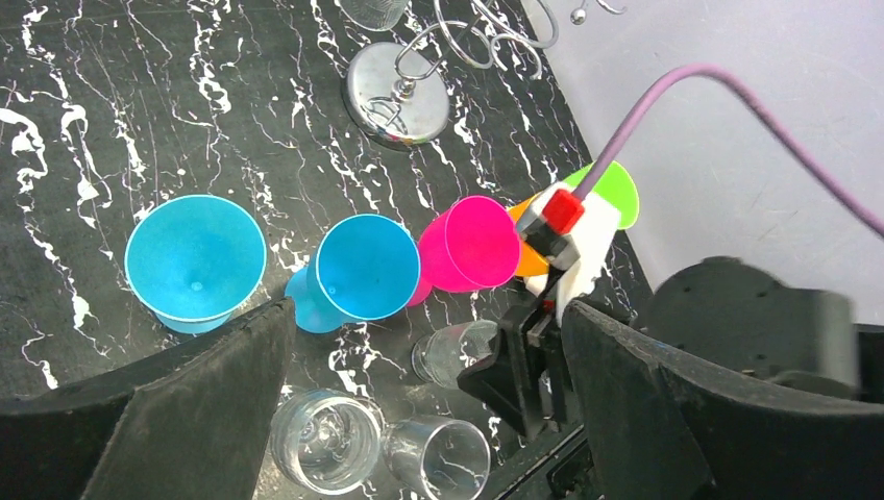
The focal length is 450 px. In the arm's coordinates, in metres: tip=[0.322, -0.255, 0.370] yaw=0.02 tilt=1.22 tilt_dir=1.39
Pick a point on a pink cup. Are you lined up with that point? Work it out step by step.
Pink cup: at (469, 242)
Spot straight below the gripper: (259, 361)
Offset right in the image ≈ 0.175 m
Offset up in the image ≈ 0.120 m
Image right, in the arm's axes = (cos(yaw), sin(yaw)) = (cos(0.02), sin(0.02)) = (1.000, 0.020)
Image up, in the arm's axes = (-sin(yaw), cos(yaw)) = (-0.020, 1.000)
Move = offset right * image right + offset up * image up = 0.175 * (1.000, 0.020) + 0.120 * (-0.020, 1.000) = (0.173, 0.123) m
New position = tip + move = (0.322, -0.255) + (0.173, 0.123) = (0.495, -0.132) m
Length of the move = sqrt(0.173^2 + 0.123^2) = 0.212 m
Lined up (within 0.02 m)? 0.212 >= 0.02, so no
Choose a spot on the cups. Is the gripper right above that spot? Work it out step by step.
Cups: at (427, 344)
Spot straight below the gripper: (259, 361)
Offset right in the image ≈ 0.163 m
Offset up in the image ≈ 0.021 m
Image right, in the arm's axes = (cos(yaw), sin(yaw)) = (cos(0.02), sin(0.02)) = (1.000, 0.020)
Image up, in the arm's axes = (-sin(yaw), cos(yaw)) = (-0.020, 1.000)
Move = offset right * image right + offset up * image up = 0.163 * (1.000, 0.020) + 0.021 * (-0.020, 1.000) = (0.163, 0.024) m
New position = tip + move = (0.322, -0.255) + (0.163, 0.024) = (0.485, -0.231) m
Length of the move = sqrt(0.163^2 + 0.024^2) = 0.165 m
Lined up (within 0.02 m)? 0.165 >= 0.02, so no
